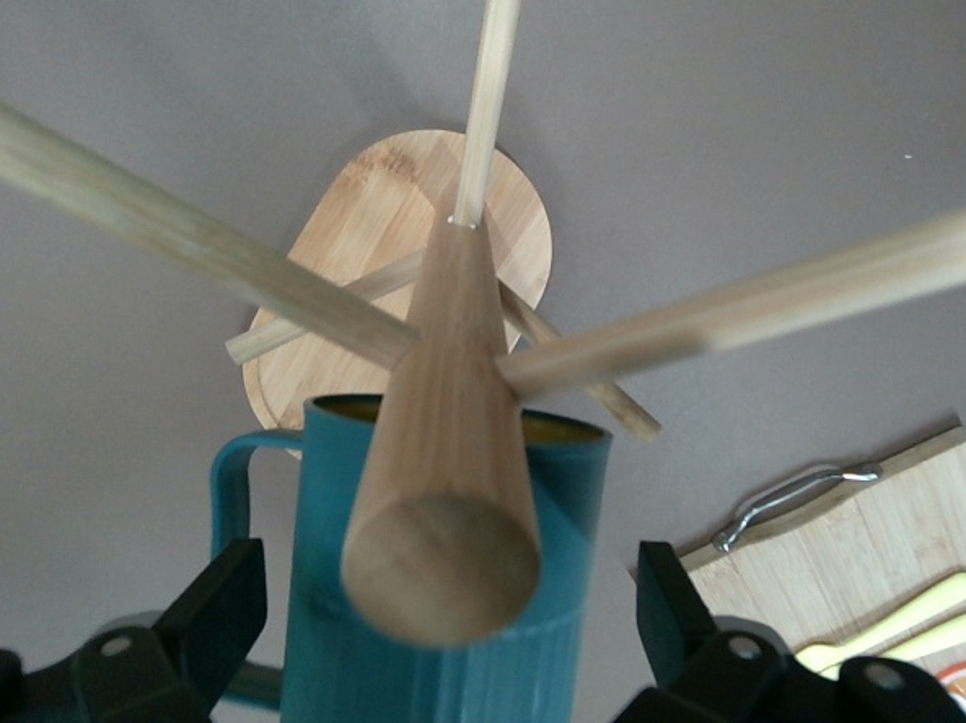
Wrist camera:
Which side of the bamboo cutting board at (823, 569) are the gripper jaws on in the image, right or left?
left

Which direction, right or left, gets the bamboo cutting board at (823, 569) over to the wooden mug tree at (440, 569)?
left

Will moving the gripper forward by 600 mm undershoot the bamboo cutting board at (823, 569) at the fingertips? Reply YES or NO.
NO.

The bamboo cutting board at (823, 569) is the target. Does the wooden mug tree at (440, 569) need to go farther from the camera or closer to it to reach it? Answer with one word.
farther

